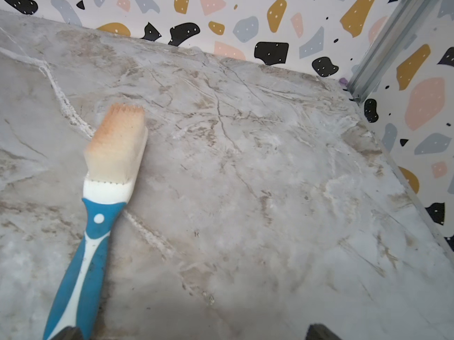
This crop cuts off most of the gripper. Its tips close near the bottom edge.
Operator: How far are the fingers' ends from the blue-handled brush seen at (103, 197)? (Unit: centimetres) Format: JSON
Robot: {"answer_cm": 10.7}
